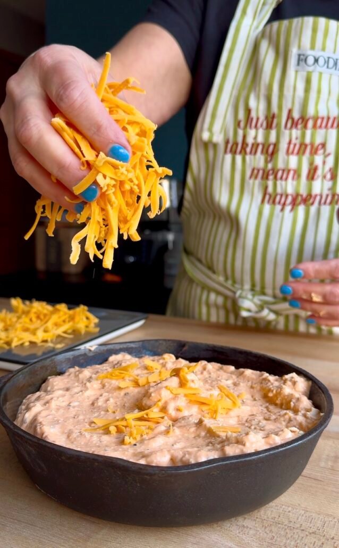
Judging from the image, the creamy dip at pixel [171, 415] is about 22.5 centimeters long.
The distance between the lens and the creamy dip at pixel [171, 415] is 60.2 centimeters.
